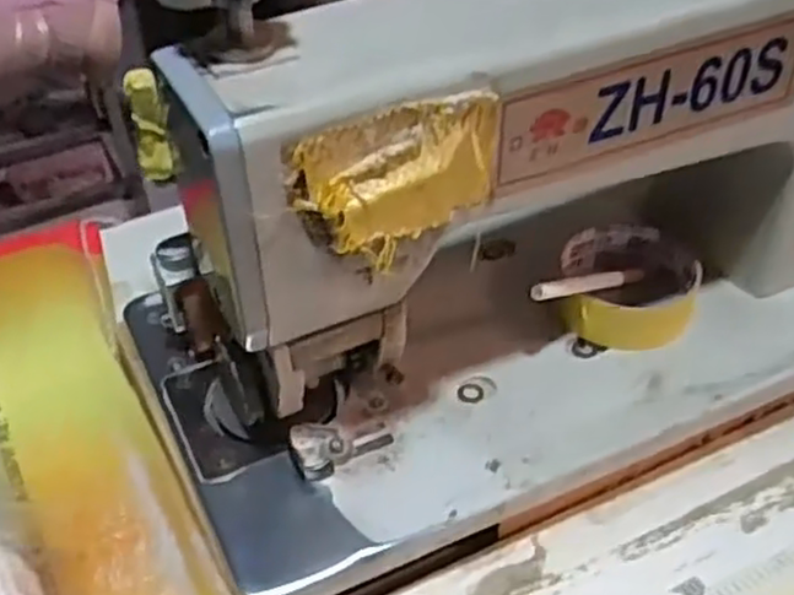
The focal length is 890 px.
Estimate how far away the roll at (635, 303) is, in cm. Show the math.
Edge pixels: (561, 274), (702, 274)
Actual size ≈ 8.4 cm
Size in the image = 702 − 561 = 141 px
Distance from the camera = focal length × actual size / size in the image = 890 × 8.4 / 141 = 53.0 cm
